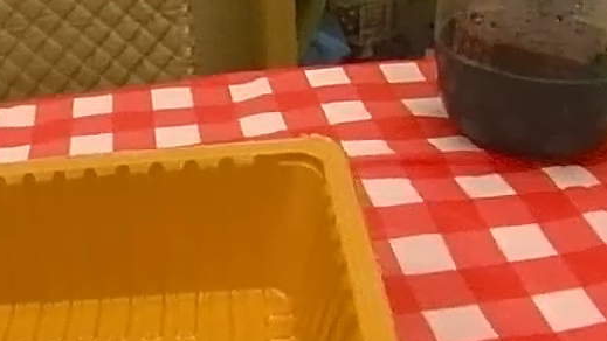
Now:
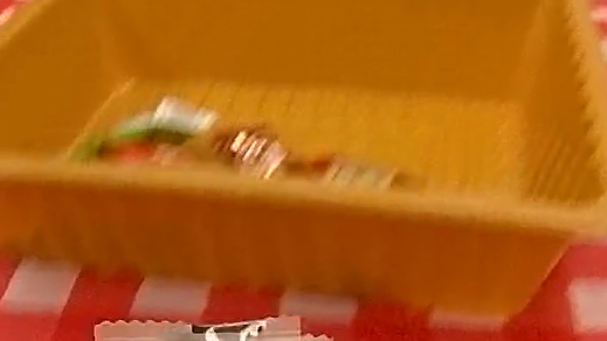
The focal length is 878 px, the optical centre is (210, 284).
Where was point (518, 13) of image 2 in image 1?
[275, 191]
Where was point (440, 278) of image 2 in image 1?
out of view
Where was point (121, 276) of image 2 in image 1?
out of view
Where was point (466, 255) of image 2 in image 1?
out of view
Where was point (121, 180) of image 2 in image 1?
out of view
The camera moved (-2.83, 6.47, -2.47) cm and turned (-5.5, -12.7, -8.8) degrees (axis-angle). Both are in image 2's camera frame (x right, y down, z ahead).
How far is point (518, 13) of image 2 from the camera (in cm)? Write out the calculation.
In image 1: (275, 191)
Lens distortion: too large to triangulate
Depth: about 39.1 cm
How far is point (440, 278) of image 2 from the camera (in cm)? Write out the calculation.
In image 1: out of view, so can't triangulate
Depth: about 29.4 cm
